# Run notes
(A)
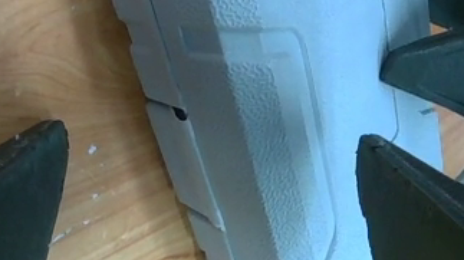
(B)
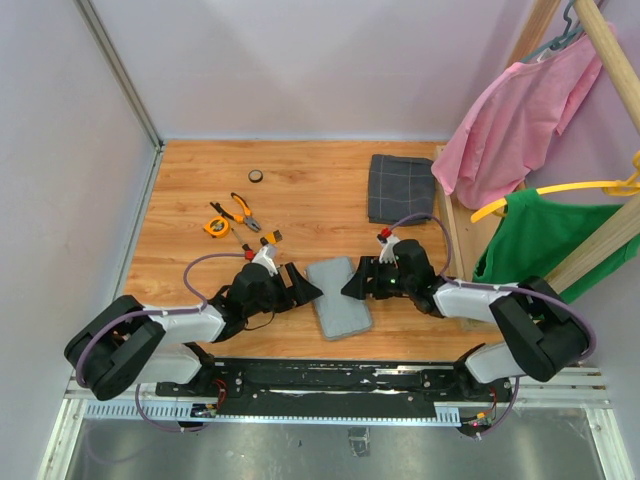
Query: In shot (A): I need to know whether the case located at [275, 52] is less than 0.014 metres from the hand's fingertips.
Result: No.
